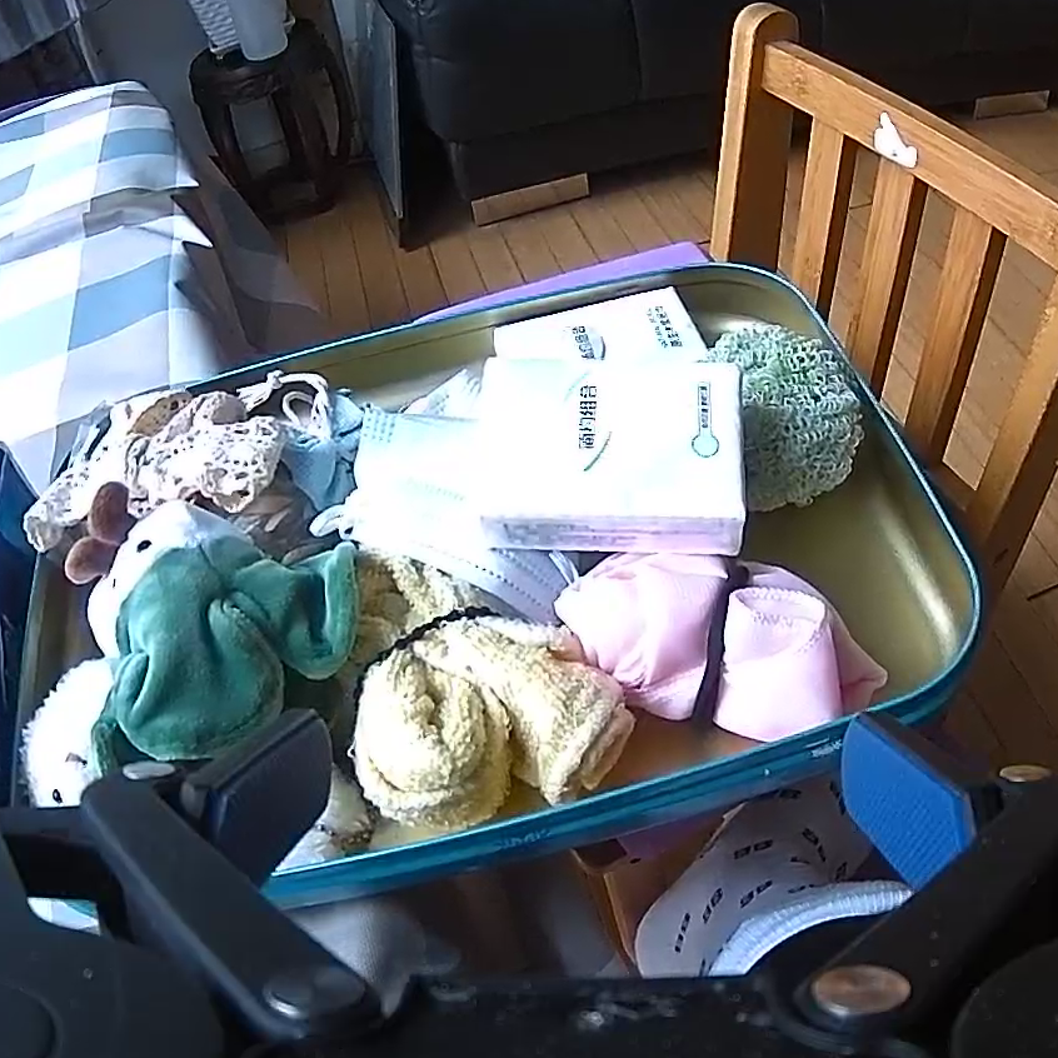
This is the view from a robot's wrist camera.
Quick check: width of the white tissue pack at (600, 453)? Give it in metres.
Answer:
0.069 meters.
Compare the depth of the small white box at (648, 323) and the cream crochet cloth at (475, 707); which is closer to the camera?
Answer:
The cream crochet cloth.
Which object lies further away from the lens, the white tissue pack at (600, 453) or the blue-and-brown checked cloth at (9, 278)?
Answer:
The blue-and-brown checked cloth.
